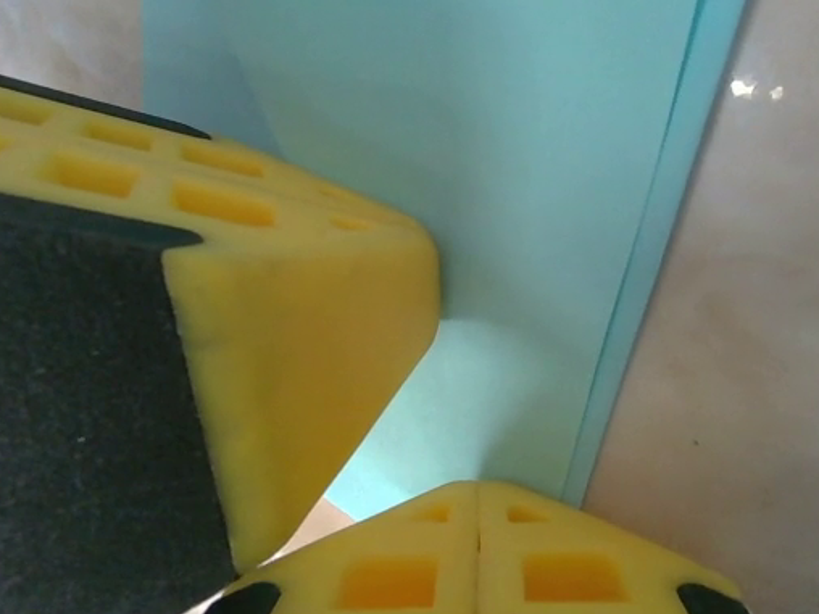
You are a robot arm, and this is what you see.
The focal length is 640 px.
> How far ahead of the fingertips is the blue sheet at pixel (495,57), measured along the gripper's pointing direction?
Close to 1.0 cm.
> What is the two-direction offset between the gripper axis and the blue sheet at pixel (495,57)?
Move 0.1 cm to the right and 6.3 cm up.
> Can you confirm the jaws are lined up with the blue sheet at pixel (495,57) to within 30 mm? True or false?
False.
